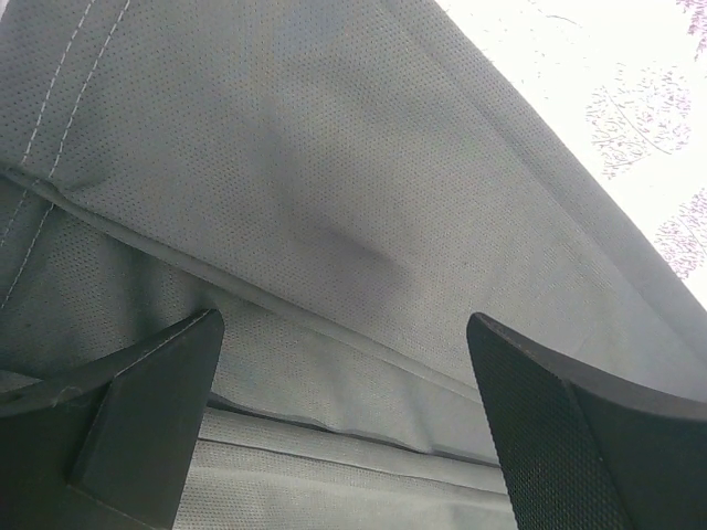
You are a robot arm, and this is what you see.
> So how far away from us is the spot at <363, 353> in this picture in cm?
Approx. 18 centimeters.
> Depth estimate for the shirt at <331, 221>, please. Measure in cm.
Approx. 15 centimeters.
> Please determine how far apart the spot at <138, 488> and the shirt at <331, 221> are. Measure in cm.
Approx. 10 centimeters.
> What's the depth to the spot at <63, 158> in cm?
Approx. 11 centimeters.
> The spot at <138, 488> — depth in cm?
Approx. 9 centimeters.
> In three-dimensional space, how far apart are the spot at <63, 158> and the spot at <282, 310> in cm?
Approx. 8 centimeters.
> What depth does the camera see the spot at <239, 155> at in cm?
Approx. 13 centimeters.
